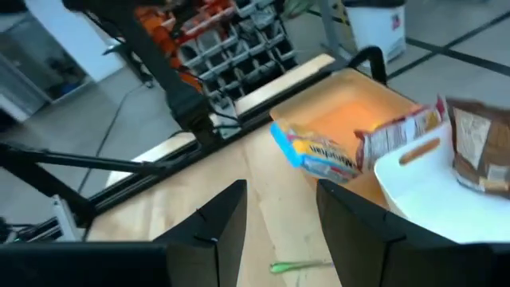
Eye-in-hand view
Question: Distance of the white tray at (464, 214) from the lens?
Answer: 29.8 cm.

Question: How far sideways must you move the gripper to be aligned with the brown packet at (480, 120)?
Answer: Right 21.7 cm.

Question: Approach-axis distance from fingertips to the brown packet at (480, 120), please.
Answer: 15.5 cm.

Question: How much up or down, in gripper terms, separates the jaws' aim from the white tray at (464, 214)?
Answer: Down 12.6 cm.

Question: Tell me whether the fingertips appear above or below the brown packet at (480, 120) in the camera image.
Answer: Below.

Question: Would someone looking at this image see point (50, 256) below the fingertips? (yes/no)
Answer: Yes.

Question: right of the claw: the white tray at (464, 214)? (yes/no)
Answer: Yes.

